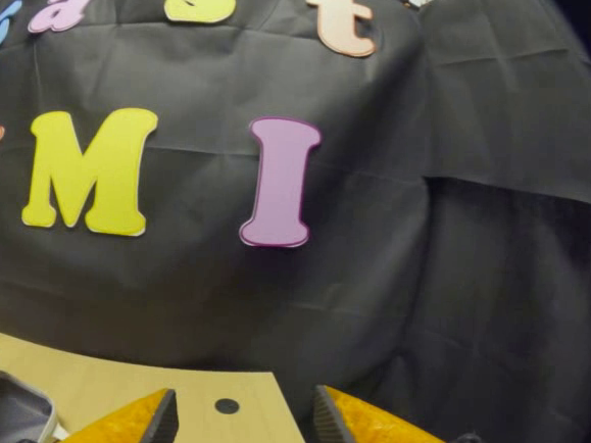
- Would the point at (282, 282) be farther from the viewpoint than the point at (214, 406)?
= Yep.
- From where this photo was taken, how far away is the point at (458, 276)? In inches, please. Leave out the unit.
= 31.0
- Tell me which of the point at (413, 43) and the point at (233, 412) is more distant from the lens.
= point at (413, 43)
